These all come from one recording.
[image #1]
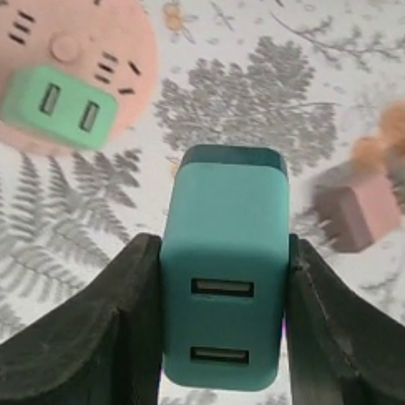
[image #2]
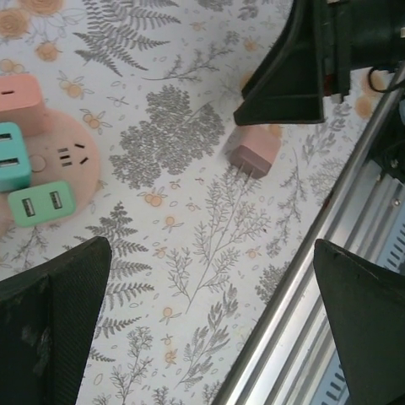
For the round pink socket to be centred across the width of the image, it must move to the right.
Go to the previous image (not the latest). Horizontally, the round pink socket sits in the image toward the left.
